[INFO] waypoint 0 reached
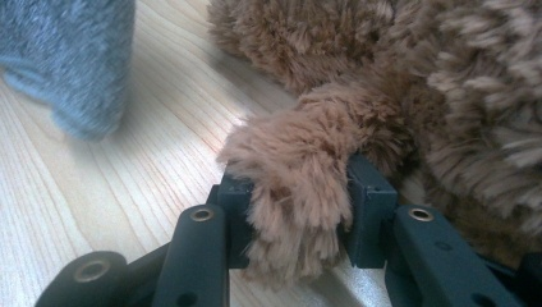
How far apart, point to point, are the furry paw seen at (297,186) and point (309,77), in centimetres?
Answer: Approximately 7.3 cm.
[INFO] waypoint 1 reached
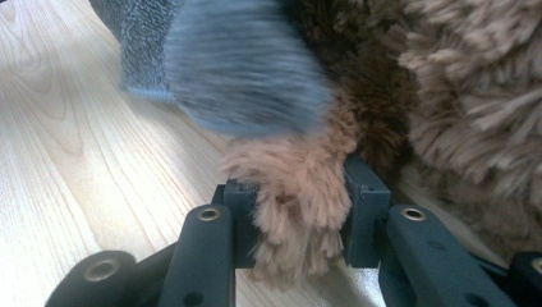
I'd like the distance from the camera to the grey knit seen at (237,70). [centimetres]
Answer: Approximately 7.7 cm.
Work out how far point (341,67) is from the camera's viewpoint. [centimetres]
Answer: Approximately 9.4 cm.
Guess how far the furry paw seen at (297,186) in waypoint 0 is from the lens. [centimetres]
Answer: Approximately 7.4 cm.
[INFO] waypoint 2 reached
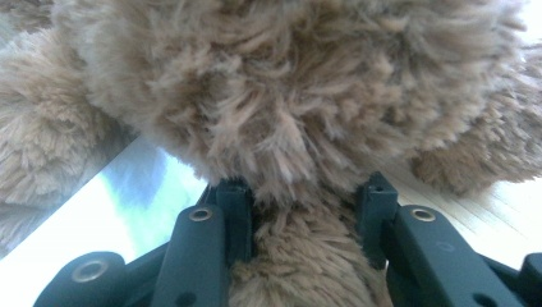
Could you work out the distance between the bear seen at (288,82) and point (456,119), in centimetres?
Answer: Approximately 4.3 cm.
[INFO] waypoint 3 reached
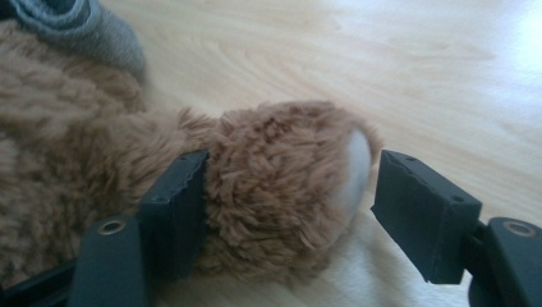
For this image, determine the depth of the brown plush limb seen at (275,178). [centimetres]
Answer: Approximately 8.8 cm.
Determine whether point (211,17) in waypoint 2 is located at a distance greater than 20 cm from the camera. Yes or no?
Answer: No.
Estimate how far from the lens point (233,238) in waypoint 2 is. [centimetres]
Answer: Approximately 7.9 cm.
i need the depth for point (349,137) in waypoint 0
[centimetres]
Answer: Approximately 8.7 cm.
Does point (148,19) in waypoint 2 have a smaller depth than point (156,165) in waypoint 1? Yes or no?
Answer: Yes.
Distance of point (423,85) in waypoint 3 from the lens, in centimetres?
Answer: Approximately 16.2 cm.
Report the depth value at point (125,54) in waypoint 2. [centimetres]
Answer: Approximately 7.4 cm.
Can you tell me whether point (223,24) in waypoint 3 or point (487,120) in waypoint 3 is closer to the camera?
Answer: Point (487,120) in waypoint 3.
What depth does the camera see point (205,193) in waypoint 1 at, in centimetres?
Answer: Approximately 12.9 cm.
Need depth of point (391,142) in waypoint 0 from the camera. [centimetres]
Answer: Approximately 9.3 cm.
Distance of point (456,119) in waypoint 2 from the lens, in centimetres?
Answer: Approximately 6.9 cm.
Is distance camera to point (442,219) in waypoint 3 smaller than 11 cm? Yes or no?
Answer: Yes.
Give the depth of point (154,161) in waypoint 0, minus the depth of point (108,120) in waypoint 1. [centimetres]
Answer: -3.2 cm.
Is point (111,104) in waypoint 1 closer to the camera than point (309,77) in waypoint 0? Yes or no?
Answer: No.
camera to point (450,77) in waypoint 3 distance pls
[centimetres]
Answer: Approximately 16.1 cm.
